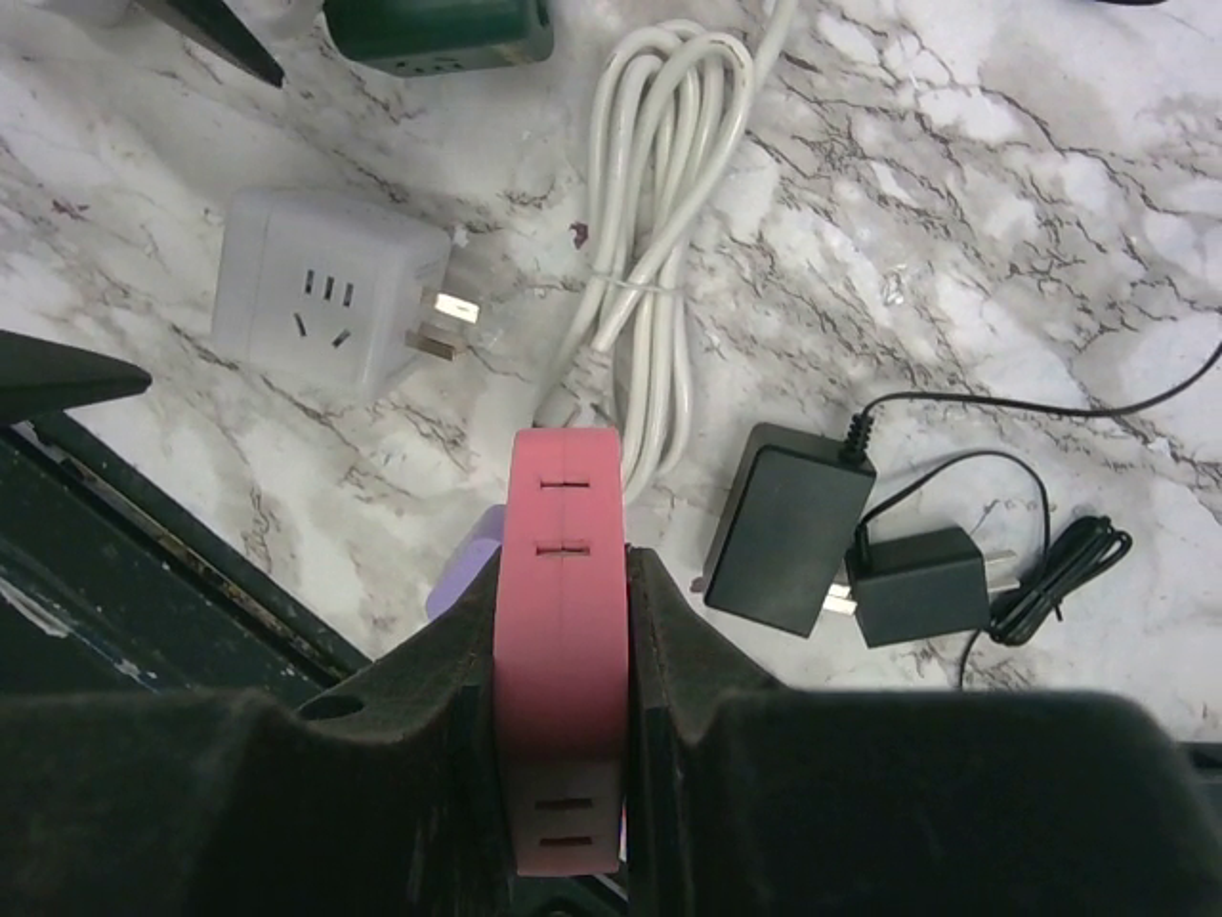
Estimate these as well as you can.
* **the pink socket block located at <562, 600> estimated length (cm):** 6.4
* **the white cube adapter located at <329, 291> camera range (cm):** 23.2
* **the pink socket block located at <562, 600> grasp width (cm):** 1.6
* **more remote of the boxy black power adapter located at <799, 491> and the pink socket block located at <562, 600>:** boxy black power adapter
